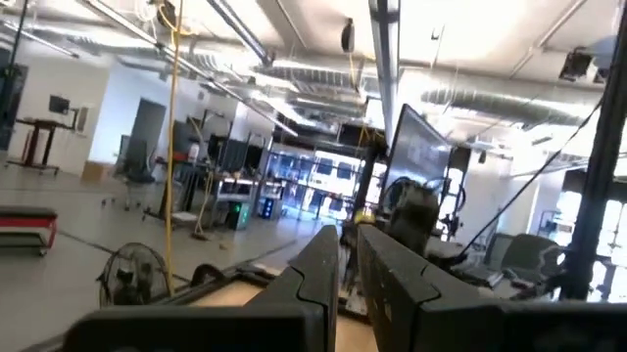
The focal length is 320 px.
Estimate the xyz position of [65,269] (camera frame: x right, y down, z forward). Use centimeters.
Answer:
(-203.7, 73.3, 254.8)

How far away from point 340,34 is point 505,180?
10.973 feet

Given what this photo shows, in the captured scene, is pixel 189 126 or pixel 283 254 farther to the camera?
pixel 189 126

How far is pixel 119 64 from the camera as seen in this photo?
5382mm

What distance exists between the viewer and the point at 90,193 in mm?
5172

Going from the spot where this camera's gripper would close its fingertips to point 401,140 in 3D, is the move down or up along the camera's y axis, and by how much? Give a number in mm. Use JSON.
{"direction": "up", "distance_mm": 189}

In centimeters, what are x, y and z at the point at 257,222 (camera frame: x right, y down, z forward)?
(-101.4, 74.4, 547.1)

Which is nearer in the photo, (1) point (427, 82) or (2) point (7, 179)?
(1) point (427, 82)

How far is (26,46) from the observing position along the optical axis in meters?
4.983

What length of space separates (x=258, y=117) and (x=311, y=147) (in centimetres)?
107.8

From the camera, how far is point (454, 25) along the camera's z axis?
3.196 meters

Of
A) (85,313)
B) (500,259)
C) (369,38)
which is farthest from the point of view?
(369,38)

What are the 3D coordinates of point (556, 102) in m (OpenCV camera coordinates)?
(2.756, -0.884, 3.592)

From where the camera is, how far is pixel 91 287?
2358 mm

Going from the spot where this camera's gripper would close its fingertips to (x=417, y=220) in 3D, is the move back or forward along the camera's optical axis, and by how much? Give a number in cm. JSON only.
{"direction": "forward", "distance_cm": 45.3}

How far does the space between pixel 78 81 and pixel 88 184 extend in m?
1.703

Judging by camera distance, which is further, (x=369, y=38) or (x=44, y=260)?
(x=369, y=38)

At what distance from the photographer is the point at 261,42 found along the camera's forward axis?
4.204 m

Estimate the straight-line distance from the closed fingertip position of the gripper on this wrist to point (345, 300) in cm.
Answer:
76.5

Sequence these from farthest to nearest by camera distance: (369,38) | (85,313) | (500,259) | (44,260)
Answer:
1. (369,38)
2. (44,260)
3. (500,259)
4. (85,313)

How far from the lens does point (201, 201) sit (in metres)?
5.137

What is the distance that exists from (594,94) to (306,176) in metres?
3.921

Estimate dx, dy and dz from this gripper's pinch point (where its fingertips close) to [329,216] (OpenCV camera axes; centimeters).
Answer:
(21.7, 60.7, 522.4)

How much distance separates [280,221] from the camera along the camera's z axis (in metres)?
5.533

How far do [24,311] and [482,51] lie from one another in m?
4.501

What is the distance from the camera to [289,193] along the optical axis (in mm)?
5451

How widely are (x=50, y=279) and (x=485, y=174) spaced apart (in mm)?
5372
